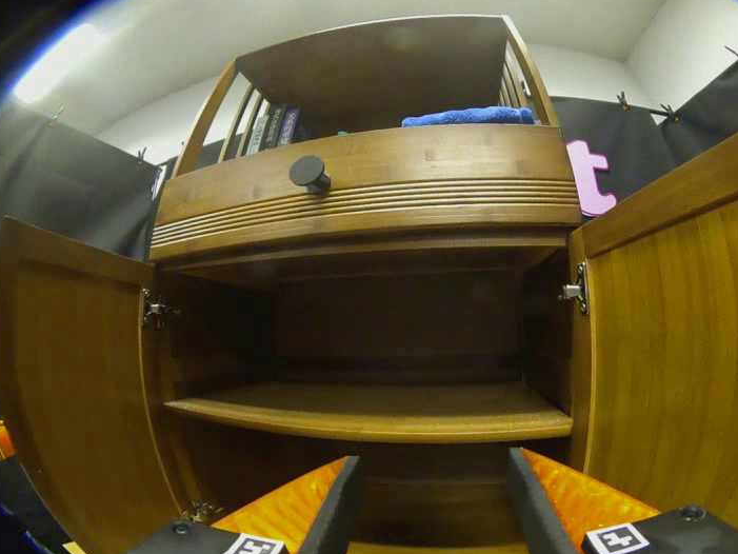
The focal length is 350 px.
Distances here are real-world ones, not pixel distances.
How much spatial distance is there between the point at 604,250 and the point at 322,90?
31.10 inches

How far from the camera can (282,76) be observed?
67.9 centimetres

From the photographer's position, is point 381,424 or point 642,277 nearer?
point 642,277

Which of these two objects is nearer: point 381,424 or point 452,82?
point 381,424

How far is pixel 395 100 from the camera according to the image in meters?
0.773

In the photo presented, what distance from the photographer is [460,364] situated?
720 mm

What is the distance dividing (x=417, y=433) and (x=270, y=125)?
0.738 metres

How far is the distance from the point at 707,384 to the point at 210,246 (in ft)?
1.669

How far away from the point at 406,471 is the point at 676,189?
2.732ft

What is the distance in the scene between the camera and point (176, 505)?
35.1 centimetres

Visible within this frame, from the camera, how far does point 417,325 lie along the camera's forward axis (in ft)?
2.506

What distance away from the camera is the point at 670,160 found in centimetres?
74.4

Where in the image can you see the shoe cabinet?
[369,211]

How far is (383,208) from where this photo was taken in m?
0.360

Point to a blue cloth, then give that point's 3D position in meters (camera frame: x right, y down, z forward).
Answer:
(469,116), at (0.122, -0.249, 0.393)

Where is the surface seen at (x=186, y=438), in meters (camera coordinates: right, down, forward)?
(-0.318, 0.285, 0.441)

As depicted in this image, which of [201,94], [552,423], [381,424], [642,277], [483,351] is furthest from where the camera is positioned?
[201,94]

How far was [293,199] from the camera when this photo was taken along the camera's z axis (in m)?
0.392

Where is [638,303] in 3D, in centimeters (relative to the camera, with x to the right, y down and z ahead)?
(19.6, 1.7, 18.9)

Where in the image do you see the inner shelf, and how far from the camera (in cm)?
(369, 416), 39.9 cm
